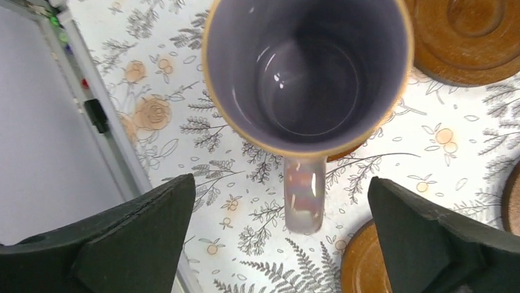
> How far should the hand move laterally to line up with the coaster near x=482, y=9, in inches? Just the number. Positive means right.
+5.7
> What's the distance from my viewpoint to the coaster near x=482, y=9, in inches? Just the number.
9.0
